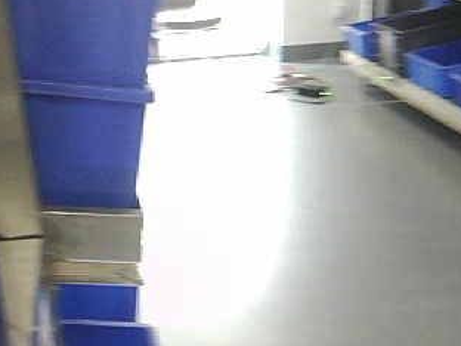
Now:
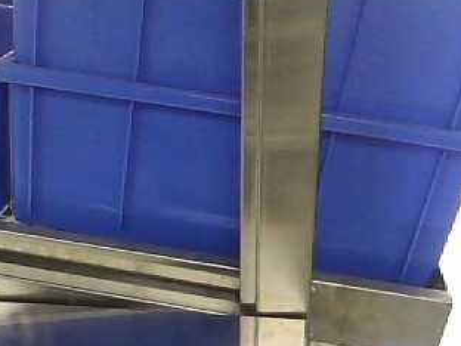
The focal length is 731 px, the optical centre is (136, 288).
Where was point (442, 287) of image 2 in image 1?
[138, 207]
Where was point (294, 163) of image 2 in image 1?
[6, 115]
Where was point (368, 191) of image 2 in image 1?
[75, 139]
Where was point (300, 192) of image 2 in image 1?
[15, 138]
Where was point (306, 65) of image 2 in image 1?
[1, 40]
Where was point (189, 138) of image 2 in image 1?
out of view
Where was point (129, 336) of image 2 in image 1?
out of view
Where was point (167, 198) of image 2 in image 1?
out of view
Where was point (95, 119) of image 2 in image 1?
out of view
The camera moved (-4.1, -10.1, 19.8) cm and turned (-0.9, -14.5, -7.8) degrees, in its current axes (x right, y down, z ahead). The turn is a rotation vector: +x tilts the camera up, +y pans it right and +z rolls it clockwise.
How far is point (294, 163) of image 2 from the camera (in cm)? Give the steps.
In image 1: (6, 115)
Lens distortion: small
Corrected for the turn = (6, 115) rotated by (0.9, 14.5, 7.8) degrees = (217, 101)
Disparity in x = 217 - 294 = -77 px
Pixels from centre = 217 - 136 = 81 px
Depth = (focal length * move right - pixels from centre * move ahead) / disparity = (731 * (-4.1) - 81 * 19.8) / (-77) = (-2997.1 - 1603.8) / (-77) = -4600.9 / (-77) = 59.8 cm
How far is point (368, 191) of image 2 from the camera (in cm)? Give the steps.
In image 1: (75, 139)
Lens distortion: small
Corrected for the turn = (75, 139) rotated by (0.9, 14.5, 7.8) degrees = (283, 130)
Disparity in x = 283 - 368 = -85 px
Pixels from centre = 283 - 136 = 147 px
Depth = (focal length * move right - pixels from centre * move ahead) / disparity = (731 * (-4.1) - 147 * 19.8) / (-85) = (-2997.1 - 2910.6) / (-85) = -5907.7 / (-85) = 69.5 cm
